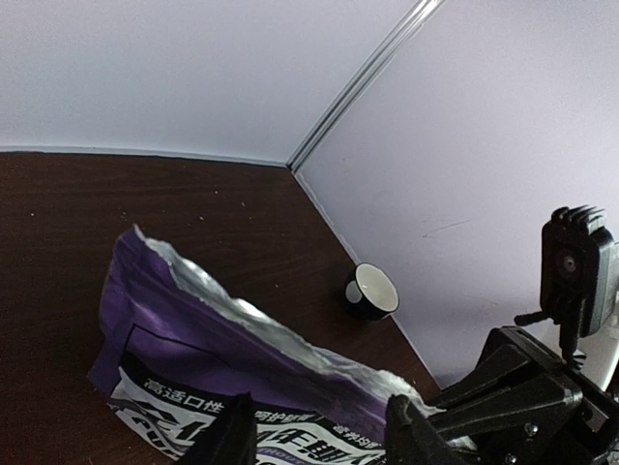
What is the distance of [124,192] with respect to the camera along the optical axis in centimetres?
45.6

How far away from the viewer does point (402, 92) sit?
688 mm

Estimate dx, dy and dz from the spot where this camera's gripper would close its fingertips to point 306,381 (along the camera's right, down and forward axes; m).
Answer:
(-0.005, -0.005, 0.012)

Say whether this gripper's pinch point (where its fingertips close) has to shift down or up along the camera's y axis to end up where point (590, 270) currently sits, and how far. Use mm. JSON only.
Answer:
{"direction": "up", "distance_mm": 42}

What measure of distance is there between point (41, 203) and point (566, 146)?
888 mm

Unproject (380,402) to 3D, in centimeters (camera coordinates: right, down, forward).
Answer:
(2.2, 5.5, 10.2)

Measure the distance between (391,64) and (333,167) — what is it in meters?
0.304

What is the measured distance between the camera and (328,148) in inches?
32.81

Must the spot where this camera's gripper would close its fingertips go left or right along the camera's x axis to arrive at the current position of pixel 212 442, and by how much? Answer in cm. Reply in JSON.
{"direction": "left", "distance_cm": 2.6}

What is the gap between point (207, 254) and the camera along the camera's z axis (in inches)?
19.37

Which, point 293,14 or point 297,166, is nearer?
point 293,14

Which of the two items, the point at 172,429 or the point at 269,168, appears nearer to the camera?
the point at 172,429

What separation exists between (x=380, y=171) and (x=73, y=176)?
63.6 centimetres

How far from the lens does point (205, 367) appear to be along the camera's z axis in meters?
0.107

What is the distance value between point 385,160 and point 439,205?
16.9 cm

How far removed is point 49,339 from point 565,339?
1.443 feet

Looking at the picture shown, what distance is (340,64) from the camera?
67.3 centimetres

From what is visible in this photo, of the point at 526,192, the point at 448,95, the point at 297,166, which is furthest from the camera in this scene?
the point at 297,166

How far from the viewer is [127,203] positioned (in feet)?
1.465

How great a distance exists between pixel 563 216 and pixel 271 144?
74.5 cm

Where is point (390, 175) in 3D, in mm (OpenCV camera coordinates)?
(168, -154, 731)

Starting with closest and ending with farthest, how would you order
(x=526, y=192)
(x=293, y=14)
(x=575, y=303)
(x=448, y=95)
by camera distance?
(x=575, y=303) < (x=293, y=14) < (x=526, y=192) < (x=448, y=95)

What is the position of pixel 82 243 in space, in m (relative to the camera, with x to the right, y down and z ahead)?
(-0.315, 0.001, 0.358)

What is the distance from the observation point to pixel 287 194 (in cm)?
75.6

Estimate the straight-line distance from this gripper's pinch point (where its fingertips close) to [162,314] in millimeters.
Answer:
61

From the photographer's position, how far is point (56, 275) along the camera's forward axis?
1.009 ft

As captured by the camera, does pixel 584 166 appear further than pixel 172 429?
Yes
